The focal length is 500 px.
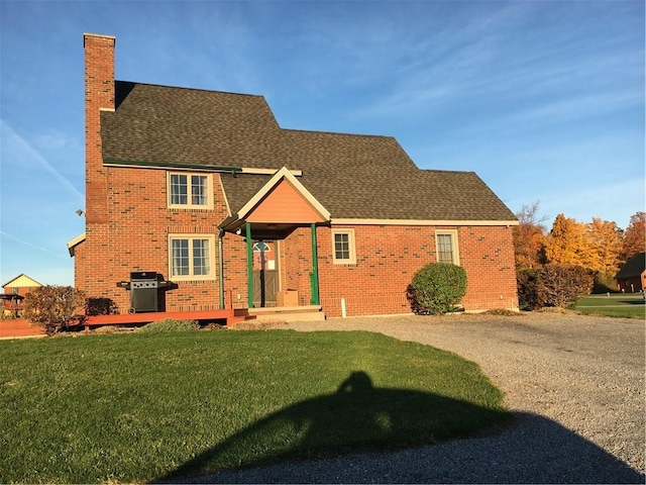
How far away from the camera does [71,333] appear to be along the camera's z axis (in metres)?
12.6

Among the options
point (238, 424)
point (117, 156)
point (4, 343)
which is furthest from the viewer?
point (117, 156)

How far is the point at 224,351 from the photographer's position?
30.0 ft

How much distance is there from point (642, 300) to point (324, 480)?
35888mm

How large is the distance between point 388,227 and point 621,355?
9.77 metres

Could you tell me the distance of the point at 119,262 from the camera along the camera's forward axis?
15.6 meters

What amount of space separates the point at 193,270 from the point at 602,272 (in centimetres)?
5588

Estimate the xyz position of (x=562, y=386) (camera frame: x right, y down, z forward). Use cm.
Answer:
(337, 202, 706)

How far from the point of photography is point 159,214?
53.1 ft

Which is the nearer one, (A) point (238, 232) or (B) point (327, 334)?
(B) point (327, 334)

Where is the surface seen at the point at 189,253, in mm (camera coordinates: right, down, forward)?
(-4393, 348, 16500)

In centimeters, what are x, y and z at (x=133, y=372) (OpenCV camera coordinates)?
(-283, 194, 750)

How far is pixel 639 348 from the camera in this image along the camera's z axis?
10.2 m

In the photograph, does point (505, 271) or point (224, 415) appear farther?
point (505, 271)

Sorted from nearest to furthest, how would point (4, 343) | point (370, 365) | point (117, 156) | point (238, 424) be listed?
1. point (238, 424)
2. point (370, 365)
3. point (4, 343)
4. point (117, 156)

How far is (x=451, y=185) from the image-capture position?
2144 cm

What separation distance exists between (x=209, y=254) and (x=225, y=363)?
8971mm

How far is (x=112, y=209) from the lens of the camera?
15648 millimetres

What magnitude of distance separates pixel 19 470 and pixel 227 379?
3.07 m

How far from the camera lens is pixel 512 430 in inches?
209

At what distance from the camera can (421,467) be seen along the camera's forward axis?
4.32 m

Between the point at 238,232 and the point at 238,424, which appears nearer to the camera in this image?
the point at 238,424

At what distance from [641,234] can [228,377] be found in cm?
8068
